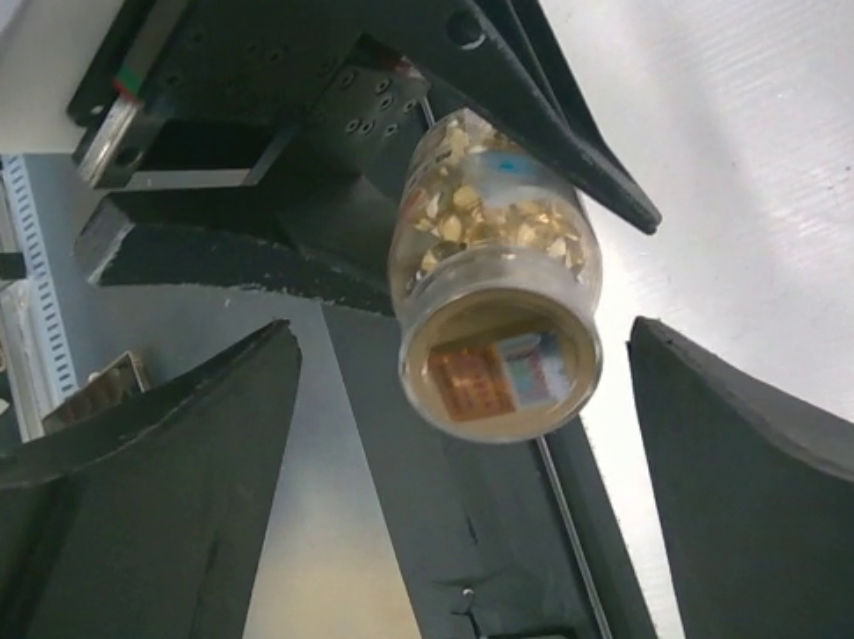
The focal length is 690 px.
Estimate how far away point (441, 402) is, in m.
0.14
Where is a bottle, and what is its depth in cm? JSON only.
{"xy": [494, 264], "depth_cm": 13.5}
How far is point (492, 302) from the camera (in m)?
0.13
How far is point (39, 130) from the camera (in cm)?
13.8
